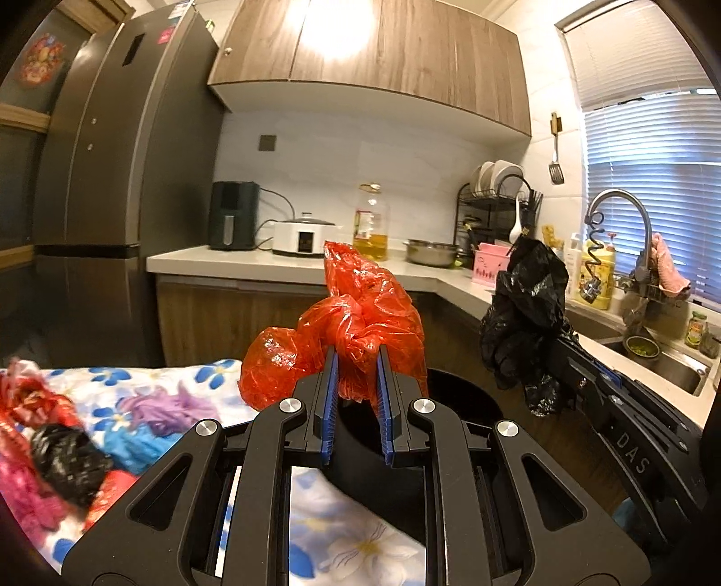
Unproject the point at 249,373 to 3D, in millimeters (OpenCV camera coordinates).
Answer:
(-59, 47, 138)

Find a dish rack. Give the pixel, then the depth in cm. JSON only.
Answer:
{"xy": [496, 203], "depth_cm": 112.3}

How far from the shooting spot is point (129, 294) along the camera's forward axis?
25.08 inches

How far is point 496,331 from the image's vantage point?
144 mm

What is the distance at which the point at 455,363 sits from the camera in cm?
72.9

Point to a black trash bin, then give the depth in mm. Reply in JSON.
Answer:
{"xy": [469, 401], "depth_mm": 369}

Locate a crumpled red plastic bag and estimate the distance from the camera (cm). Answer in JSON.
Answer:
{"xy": [361, 316], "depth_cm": 13.5}

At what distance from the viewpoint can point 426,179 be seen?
4.475ft

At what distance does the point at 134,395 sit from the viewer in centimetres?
31.6

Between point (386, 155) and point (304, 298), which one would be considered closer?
point (304, 298)

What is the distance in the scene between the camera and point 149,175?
652 mm

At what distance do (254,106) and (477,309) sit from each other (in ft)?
4.418

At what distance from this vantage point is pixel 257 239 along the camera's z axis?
4.025 feet

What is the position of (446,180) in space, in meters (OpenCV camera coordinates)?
(0.491, -0.586, 1.378)

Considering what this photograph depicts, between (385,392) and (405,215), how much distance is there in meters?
1.385

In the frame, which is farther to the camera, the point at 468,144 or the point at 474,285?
the point at 468,144

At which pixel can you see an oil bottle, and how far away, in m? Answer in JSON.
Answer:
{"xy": [372, 226], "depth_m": 1.155}

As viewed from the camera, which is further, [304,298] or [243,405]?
[304,298]

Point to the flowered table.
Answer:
(356, 541)

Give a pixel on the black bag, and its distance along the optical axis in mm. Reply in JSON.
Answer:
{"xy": [527, 316], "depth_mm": 130}

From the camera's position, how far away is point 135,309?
672mm

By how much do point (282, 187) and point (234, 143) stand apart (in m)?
0.379

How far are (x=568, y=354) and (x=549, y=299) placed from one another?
0.035 meters
